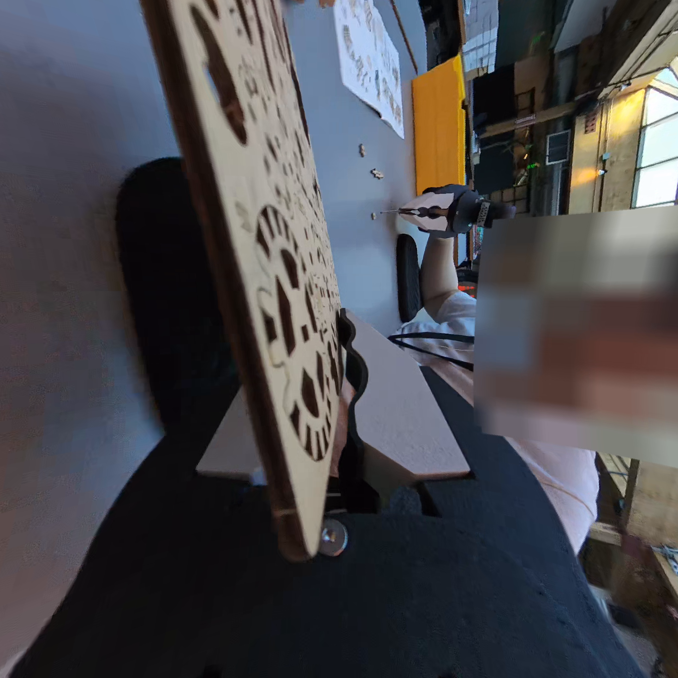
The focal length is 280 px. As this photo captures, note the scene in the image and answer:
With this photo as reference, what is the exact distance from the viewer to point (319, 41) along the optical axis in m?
0.293

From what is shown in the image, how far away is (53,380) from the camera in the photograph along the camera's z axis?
11.3 cm

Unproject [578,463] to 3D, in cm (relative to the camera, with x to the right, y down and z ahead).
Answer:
(29.3, 15.3, 34.8)

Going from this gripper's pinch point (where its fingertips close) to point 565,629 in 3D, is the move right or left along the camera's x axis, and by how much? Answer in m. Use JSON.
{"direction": "right", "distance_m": 0.033}

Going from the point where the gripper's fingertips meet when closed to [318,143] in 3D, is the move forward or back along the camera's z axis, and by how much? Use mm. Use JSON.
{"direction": "forward", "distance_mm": 138}

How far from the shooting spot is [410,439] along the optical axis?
7.2cm

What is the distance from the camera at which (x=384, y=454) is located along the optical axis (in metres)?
0.068

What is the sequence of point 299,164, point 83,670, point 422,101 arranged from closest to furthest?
1. point 83,670
2. point 299,164
3. point 422,101

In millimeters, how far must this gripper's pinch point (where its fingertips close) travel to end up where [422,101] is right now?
759

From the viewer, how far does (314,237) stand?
10.9 cm

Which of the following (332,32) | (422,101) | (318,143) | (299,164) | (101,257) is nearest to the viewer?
(299,164)

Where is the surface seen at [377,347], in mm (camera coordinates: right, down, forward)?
(14, 3, 105)

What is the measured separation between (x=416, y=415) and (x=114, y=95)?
0.189 metres

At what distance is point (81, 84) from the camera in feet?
0.393

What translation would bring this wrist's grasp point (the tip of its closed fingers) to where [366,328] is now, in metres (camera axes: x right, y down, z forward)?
(0.012, 0.010, -0.035)

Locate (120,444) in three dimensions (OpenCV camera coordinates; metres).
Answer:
(-0.103, 0.050, 0.134)

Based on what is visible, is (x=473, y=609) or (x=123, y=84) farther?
(x=123, y=84)

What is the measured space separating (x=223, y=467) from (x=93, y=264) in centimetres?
11.7

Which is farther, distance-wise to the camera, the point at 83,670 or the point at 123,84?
the point at 123,84

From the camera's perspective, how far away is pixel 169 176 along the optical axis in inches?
5.44

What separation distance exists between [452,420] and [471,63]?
400.2 centimetres

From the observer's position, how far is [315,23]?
28.4 centimetres

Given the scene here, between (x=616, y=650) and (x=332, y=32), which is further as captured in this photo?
(x=332, y=32)

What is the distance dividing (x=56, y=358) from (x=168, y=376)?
0.136 feet

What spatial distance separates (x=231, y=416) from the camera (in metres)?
0.078

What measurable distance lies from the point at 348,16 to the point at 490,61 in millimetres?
3631
